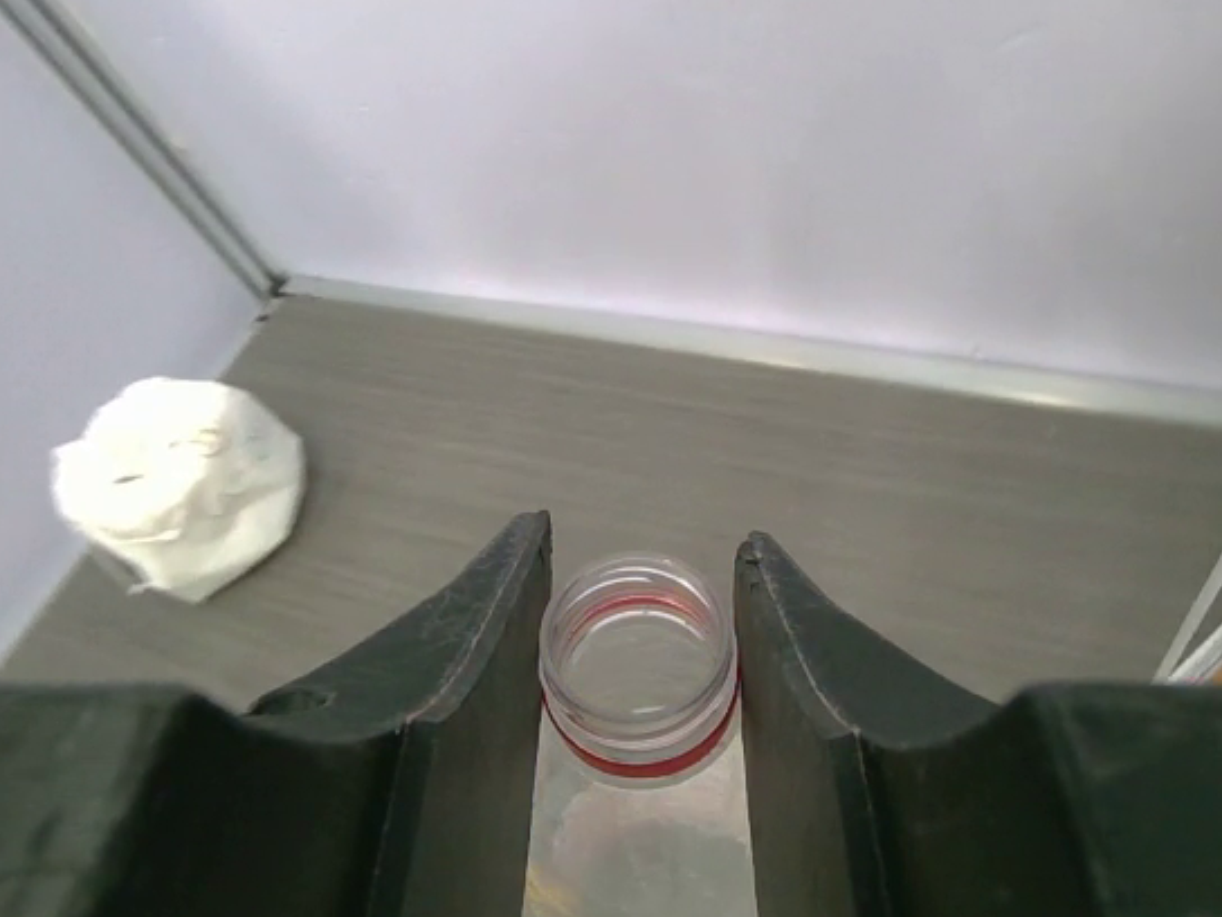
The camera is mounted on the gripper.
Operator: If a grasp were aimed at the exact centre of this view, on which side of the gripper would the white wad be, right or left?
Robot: Left
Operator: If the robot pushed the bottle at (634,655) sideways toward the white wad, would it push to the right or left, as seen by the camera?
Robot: Left
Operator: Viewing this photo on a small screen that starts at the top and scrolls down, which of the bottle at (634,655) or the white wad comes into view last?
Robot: The bottle
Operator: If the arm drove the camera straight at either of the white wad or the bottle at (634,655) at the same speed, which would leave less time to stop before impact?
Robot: The bottle
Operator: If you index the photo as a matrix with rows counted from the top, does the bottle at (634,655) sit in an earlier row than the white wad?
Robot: No
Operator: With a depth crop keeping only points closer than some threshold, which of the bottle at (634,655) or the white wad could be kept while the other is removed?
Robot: The bottle
